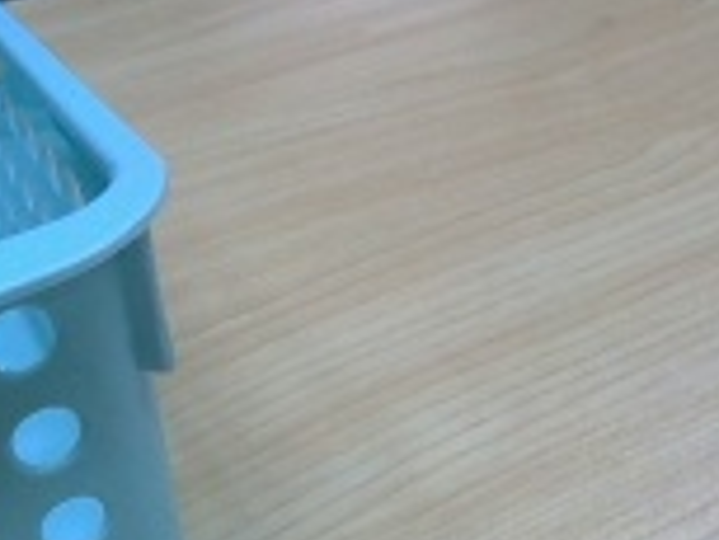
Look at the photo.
From where this photo was taken, how far away is the spot at pixel (312, 401), in inches? Tell me briefly. Maybe 8 inches.
distance camera the spot at pixel (289, 260)
[inches] Answer in a sentence. The depth is 10 inches.
Less than 23 inches between the lens and the spot at pixel (608, 190)? Reply YES or NO. YES
Report the depth value at the spot at pixel (641, 420). [inches] Tell me briefly. Looks like 8 inches.
Guess how far the spot at pixel (528, 119) is from the lens. [inches] Tell me briefly. Roughly 13 inches.
Of the spot at pixel (552, 373) and the spot at pixel (218, 255), which lies nearer to the camera? Answer in a sentence. The nearer one is the spot at pixel (552, 373).
